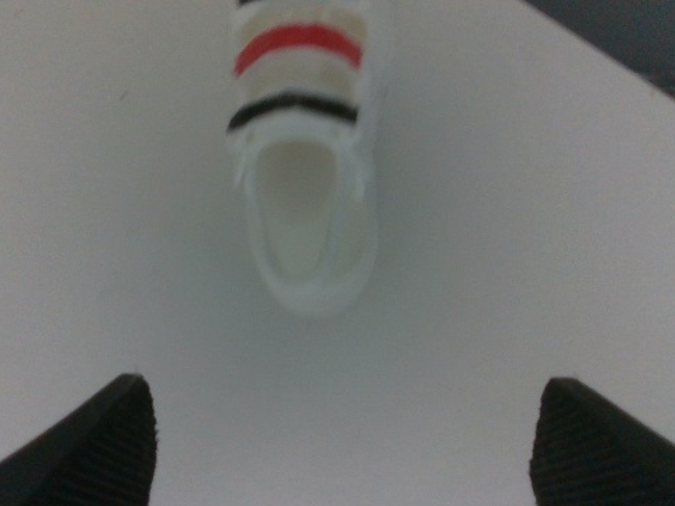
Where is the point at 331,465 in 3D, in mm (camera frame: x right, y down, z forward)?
(-3, 82, 245)

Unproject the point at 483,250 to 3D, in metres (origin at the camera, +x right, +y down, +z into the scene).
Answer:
(0.053, -0.001, 0.235)

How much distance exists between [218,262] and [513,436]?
12.8 cm

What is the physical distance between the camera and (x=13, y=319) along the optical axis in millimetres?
262

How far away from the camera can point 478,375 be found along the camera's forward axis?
0.237m

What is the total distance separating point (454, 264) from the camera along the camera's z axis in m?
0.237

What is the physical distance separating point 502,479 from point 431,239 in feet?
0.300

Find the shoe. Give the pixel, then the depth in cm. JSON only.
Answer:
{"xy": [305, 167], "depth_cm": 24.0}

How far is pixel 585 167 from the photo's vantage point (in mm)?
230

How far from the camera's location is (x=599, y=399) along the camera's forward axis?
4.27 inches

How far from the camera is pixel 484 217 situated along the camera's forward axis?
0.771 ft

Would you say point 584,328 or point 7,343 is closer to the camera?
point 584,328

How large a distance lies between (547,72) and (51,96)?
7.66 inches

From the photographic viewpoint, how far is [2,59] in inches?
10.29

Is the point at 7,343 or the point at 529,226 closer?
the point at 529,226

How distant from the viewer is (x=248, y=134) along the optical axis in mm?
204

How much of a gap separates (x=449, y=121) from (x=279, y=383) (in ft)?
0.388
